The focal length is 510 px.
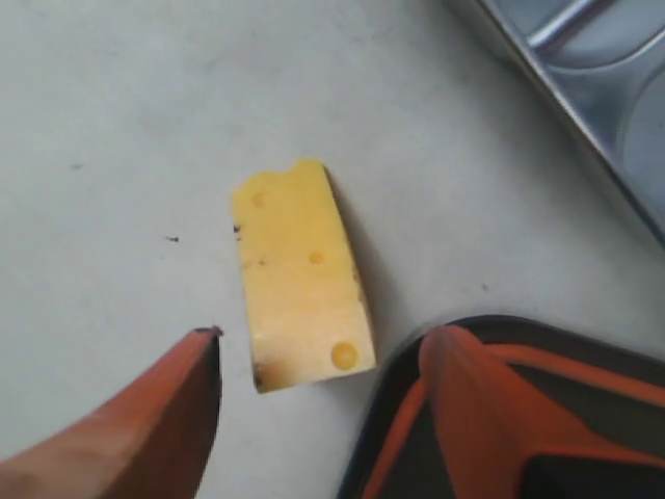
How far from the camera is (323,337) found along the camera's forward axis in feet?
0.47

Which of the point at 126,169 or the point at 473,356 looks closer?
the point at 473,356

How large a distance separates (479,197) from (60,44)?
0.14 m

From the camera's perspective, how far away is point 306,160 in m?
0.17

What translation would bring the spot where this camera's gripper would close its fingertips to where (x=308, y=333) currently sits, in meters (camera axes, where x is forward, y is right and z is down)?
(0.023, -0.006, -0.003)

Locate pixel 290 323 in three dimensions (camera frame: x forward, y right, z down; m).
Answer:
(0.144, -0.011, 0.027)

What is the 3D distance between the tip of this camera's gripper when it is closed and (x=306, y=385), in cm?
7.0

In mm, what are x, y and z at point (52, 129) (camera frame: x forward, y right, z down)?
(168, -90, -32)

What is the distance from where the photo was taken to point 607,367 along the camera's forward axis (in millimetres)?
166

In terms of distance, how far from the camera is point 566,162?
0.546 ft

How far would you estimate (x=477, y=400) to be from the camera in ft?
0.30

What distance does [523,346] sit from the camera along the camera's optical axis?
166 millimetres

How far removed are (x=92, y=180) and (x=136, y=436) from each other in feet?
0.40

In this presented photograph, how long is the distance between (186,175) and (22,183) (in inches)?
2.18

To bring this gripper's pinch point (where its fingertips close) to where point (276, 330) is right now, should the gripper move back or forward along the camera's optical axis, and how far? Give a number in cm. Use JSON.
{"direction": "forward", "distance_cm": 2.4}

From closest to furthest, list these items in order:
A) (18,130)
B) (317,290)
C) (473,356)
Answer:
(473,356), (317,290), (18,130)

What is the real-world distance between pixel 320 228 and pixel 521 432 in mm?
91

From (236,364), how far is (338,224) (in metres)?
0.07

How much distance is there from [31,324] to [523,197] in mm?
176

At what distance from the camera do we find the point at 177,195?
171 mm

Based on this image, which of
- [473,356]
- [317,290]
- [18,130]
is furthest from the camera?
[18,130]

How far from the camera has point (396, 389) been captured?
178 millimetres

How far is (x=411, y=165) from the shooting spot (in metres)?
0.17

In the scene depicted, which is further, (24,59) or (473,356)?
(24,59)

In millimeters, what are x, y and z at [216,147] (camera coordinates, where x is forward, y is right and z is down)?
(167, -37, -27)

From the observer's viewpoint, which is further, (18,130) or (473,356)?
(18,130)

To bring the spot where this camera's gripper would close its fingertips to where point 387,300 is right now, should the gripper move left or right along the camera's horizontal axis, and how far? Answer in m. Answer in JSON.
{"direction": "right", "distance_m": 0.020}
